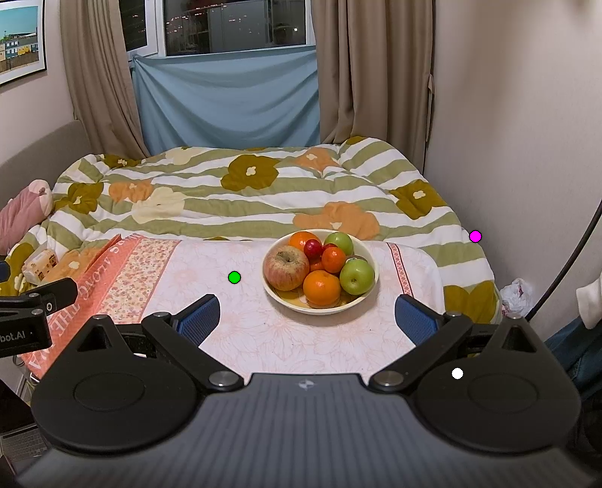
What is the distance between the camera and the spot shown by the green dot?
about 0.492 meters
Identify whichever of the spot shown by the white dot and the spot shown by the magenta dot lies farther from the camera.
the spot shown by the magenta dot
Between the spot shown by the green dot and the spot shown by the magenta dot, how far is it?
about 1.069 meters
